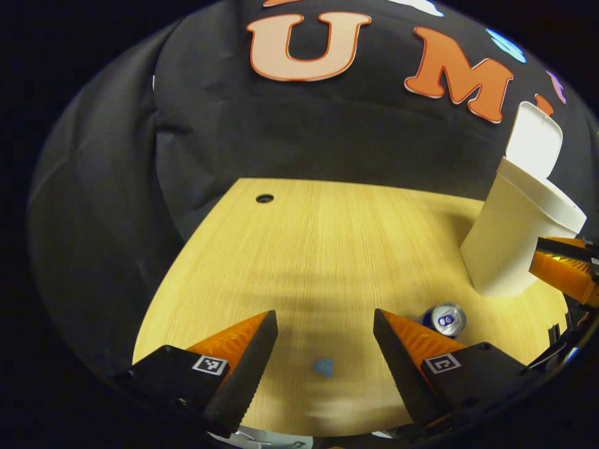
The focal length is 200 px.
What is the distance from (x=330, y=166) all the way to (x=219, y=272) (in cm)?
43.3

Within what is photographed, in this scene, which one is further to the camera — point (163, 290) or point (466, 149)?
point (466, 149)

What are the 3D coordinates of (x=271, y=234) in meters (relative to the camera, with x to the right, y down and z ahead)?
(-0.049, 0.019, 0.347)

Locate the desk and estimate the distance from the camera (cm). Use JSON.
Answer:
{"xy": [323, 249], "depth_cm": 31.5}

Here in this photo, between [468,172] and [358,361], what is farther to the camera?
[468,172]

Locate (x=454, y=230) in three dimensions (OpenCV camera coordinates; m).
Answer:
(0.355, 0.013, 0.359)

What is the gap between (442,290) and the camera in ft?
0.76

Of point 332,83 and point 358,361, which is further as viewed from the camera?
point 332,83

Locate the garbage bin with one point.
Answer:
[511, 243]

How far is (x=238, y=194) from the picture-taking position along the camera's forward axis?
47.5cm

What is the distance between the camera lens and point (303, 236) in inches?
13.57

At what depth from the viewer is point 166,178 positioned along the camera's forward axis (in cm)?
52.0

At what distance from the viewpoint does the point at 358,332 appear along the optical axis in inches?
7.59

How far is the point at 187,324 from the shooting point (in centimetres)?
19.4

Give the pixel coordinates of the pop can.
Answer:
[447, 318]

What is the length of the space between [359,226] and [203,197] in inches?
19.11

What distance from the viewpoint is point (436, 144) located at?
428 millimetres

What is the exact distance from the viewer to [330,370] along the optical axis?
155mm

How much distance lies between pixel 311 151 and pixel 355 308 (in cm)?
45.7

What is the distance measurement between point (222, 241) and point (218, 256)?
3.9cm
